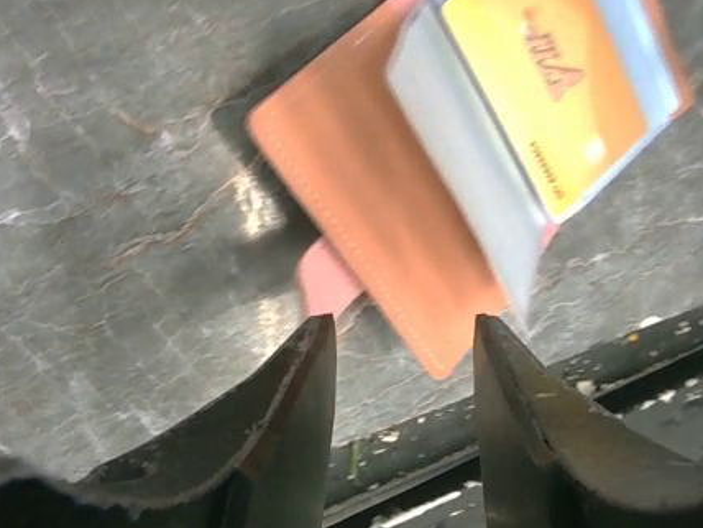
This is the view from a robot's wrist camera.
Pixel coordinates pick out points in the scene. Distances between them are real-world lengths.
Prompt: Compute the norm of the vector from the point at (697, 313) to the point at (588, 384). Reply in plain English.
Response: As the crow flies, the point at (697, 313) to the point at (588, 384) is 6.5 centimeters.

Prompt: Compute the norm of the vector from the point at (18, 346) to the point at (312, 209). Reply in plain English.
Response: As the crow flies, the point at (18, 346) to the point at (312, 209) is 8.7 centimeters.

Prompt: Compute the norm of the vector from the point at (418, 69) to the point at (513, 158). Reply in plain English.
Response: As the crow flies, the point at (418, 69) to the point at (513, 158) is 4.8 centimeters.

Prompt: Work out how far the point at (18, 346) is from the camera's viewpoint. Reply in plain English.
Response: From the viewpoint of this photo, the point at (18, 346) is 19.3 centimeters away.

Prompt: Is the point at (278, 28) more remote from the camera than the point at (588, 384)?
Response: No.

